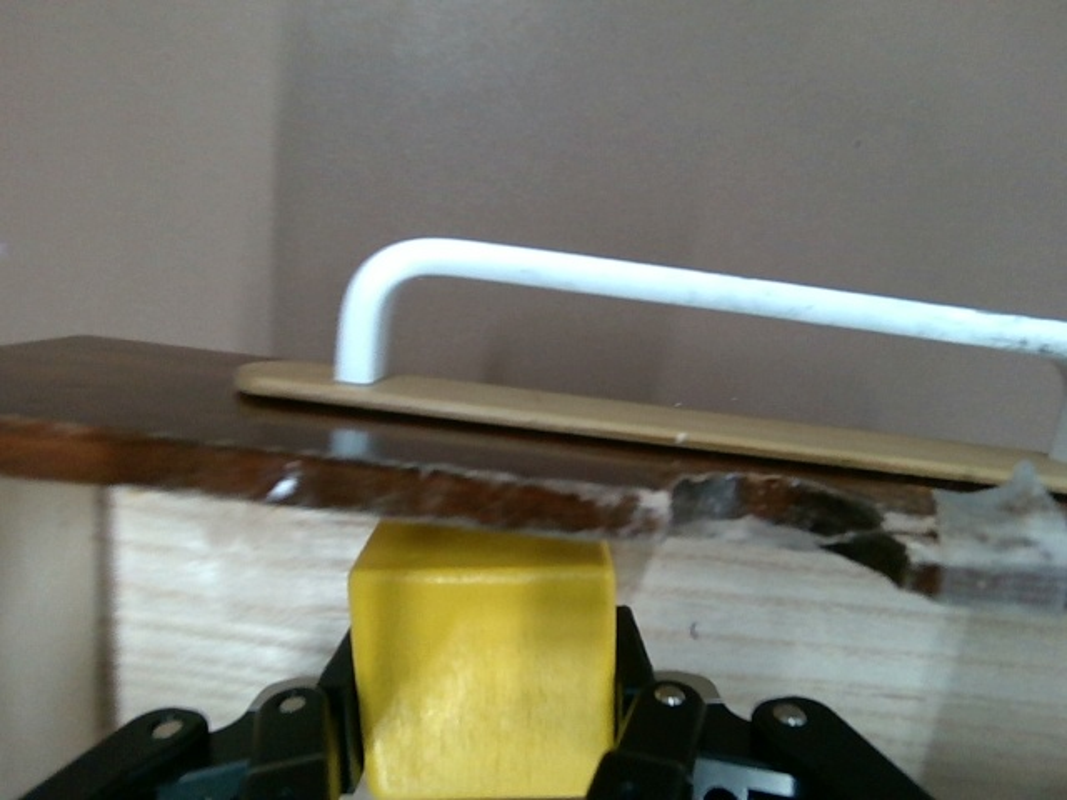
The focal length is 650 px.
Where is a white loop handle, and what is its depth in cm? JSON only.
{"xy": [701, 292], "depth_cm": 12.7}
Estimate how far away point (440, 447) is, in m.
0.102
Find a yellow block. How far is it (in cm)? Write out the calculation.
Pixel: (480, 675)
Opposite edges: (354, 660), (616, 660)
Span in the image = 616 - 354 = 262 px
Physical span: about 5.0 cm
Distance from the camera = focal length * physical span / span in the image = 650 * 5.0 / 262 = 12.4 cm
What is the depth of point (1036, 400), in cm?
28.3
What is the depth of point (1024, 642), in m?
0.172
